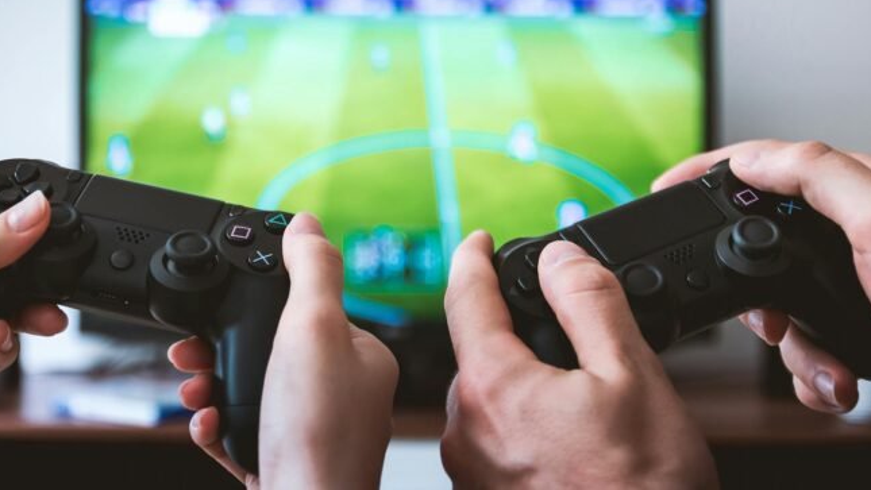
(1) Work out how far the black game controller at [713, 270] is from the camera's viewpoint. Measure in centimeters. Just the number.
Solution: 55.5
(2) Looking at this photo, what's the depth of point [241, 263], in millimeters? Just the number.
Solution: 545
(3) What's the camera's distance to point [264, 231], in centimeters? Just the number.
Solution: 55.8
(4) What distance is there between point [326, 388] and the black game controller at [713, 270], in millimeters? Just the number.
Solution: 171
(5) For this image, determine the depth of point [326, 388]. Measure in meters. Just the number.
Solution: 0.480
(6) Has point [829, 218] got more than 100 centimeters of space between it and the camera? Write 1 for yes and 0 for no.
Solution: 0
